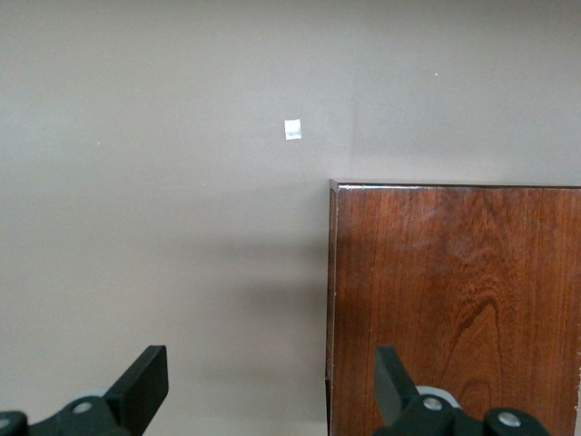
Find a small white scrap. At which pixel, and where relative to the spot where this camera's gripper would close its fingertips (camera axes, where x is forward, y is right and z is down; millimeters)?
(292,130), offset (387, 9, -206)

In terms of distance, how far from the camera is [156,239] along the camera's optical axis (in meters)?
0.59

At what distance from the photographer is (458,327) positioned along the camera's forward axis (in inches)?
14.27

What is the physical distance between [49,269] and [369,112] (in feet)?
1.96

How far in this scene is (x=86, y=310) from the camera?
610 mm

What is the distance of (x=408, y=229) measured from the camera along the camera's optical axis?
35.1cm

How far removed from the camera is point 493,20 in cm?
51.4

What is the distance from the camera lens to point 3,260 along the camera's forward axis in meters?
0.61

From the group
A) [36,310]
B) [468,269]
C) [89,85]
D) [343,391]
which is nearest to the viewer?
[468,269]

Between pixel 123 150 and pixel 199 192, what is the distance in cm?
14.2

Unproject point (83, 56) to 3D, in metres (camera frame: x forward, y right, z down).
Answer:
(0.552, -0.333, -0.262)

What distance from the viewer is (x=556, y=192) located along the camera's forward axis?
0.34 metres

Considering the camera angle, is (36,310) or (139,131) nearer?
(139,131)

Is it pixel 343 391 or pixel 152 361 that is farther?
pixel 343 391

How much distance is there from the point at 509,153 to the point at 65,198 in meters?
0.72

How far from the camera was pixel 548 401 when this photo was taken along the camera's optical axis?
14.52 inches

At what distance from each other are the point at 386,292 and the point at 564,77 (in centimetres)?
44.9

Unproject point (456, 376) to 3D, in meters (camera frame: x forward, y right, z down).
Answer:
(0.370, 0.173, 0.164)
